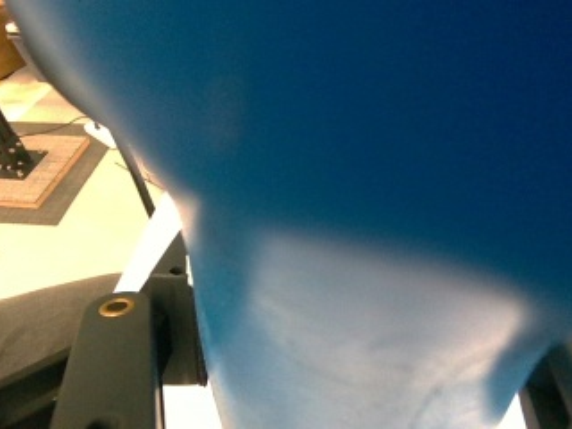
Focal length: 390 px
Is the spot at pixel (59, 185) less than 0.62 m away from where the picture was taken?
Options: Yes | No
No
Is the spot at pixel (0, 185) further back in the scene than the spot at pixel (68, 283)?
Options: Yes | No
Yes
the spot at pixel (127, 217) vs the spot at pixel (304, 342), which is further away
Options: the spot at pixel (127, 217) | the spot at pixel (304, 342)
the spot at pixel (127, 217)
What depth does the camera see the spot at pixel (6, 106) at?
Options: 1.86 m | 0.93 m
1.86 m
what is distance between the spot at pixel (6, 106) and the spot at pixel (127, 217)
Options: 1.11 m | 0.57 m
1.11 m
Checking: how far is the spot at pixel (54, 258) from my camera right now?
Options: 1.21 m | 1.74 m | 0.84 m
1.21 m
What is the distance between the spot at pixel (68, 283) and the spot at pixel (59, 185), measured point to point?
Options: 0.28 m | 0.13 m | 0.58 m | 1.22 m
1.22 m
